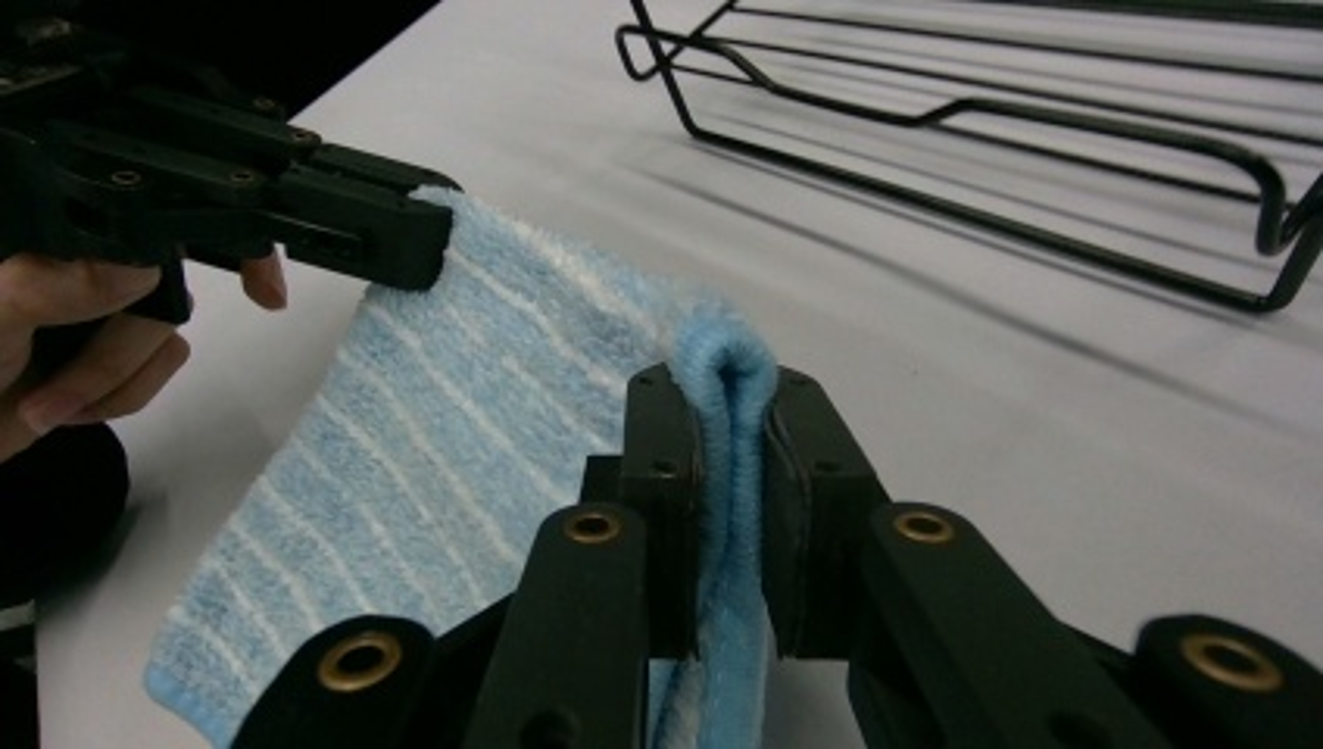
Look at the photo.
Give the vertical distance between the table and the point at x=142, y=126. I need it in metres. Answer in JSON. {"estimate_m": 0.110}
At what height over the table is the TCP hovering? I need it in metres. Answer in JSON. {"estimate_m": 0.064}
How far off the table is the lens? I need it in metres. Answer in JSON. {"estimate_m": 0.153}
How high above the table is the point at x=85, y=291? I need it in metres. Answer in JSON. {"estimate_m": 0.096}
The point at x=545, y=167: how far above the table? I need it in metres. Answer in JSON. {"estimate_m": 0.000}
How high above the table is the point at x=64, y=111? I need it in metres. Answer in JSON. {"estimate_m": 0.122}
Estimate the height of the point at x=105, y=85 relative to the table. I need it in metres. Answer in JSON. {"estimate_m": 0.120}
